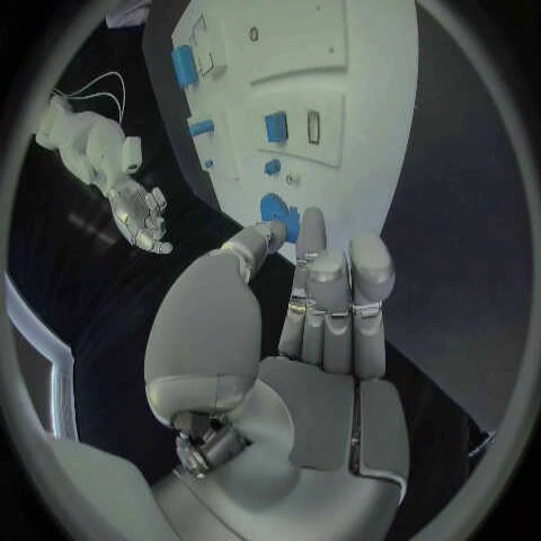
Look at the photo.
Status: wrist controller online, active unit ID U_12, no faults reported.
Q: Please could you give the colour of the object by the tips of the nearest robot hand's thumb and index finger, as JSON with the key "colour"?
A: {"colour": "blue"}
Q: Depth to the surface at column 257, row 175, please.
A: 21.7 centimetres
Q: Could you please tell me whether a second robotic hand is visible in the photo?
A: Yes, on the left.
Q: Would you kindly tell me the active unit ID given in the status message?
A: U_12
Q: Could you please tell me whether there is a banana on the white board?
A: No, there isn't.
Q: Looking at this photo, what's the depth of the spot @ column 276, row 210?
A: 21.2 centimetres
